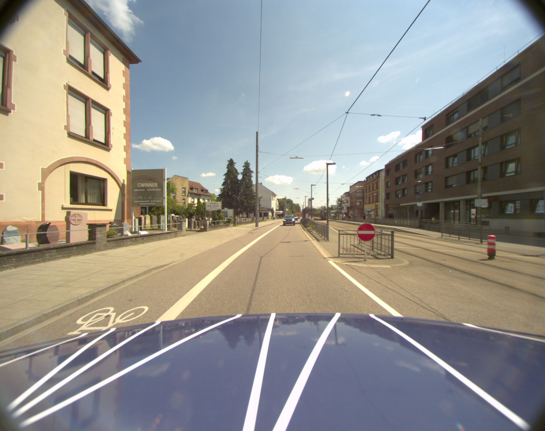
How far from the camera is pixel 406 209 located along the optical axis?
156 ft

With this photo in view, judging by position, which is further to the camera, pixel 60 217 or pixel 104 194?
pixel 104 194

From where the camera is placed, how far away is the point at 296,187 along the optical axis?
1915 inches

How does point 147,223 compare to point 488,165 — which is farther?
point 488,165

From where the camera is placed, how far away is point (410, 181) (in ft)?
124

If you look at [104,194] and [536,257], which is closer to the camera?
[536,257]

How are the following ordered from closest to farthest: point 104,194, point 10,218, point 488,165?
point 10,218
point 104,194
point 488,165

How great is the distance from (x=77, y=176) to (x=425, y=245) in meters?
18.3

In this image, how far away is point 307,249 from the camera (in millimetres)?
9063

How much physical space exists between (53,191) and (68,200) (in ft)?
2.07

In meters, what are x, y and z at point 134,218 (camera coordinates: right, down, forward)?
(-8.74, 0.05, 11.98)

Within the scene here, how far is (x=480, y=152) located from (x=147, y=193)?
98.6 ft

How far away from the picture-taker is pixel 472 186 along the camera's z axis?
24.0m

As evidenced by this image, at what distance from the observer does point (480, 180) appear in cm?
1945

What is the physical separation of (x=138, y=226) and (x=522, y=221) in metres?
31.2

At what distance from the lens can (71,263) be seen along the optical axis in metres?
6.05

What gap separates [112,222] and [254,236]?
28.8 feet

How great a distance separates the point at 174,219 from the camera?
18867mm

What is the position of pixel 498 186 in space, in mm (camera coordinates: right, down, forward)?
(24366, -3311, 20749)

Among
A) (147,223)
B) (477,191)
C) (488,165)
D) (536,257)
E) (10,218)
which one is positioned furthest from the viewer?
(488,165)

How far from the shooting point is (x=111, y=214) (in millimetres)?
10855

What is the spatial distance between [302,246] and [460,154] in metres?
30.3

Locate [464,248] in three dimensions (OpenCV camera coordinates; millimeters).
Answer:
(9790, 1550, 9789)
